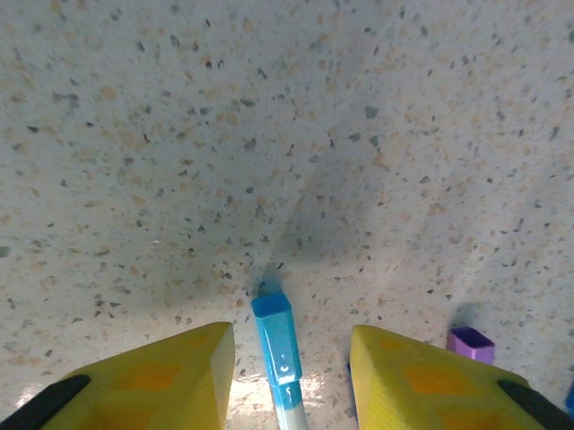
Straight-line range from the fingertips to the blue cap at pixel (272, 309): 1.2 cm.
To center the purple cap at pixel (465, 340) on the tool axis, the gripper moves 6.1 cm to the right and 2.2 cm down.
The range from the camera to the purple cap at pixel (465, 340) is 12.2 cm.
